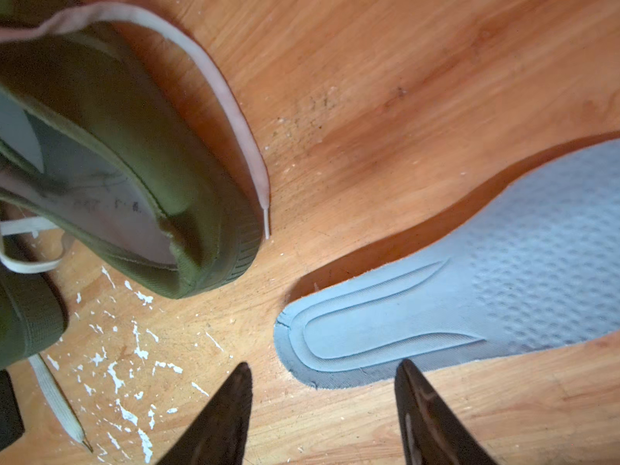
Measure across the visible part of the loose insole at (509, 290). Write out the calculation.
Real span ≈ 7.7 cm
Endpoints: (479, 212), (533, 351)
Span in pixels = √((533 - 479)² + (351 - 212)²) = 149 px
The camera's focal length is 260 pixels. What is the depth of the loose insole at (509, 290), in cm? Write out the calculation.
Depth = focal length · real span / span in pixels = 260 · 7.7 / 149 = 13.4 cm
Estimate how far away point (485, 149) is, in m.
0.14
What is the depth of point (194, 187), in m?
0.14
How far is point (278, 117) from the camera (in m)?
0.17
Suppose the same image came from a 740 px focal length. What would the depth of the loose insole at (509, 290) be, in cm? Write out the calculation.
Depth = focal length · real span / span in pixels = 740 · 7.7 / 149 = 38.2 cm
